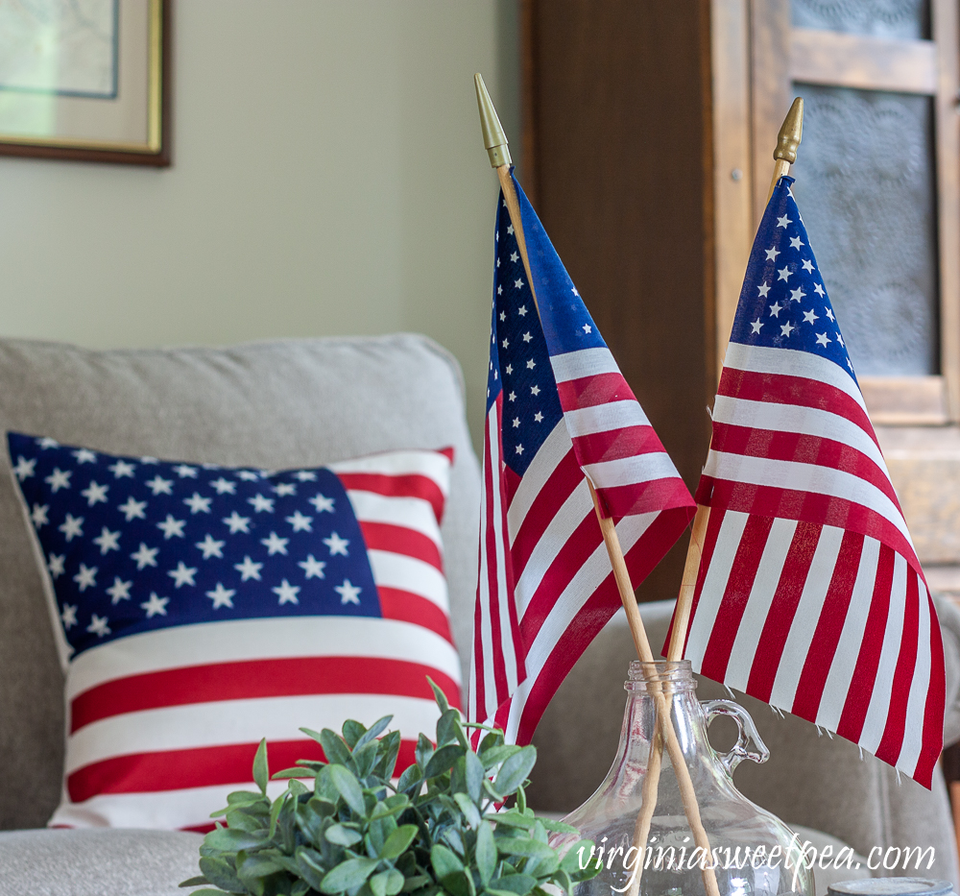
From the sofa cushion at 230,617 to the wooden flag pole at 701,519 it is 0.558 m.
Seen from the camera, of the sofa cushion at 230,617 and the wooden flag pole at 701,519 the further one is the sofa cushion.
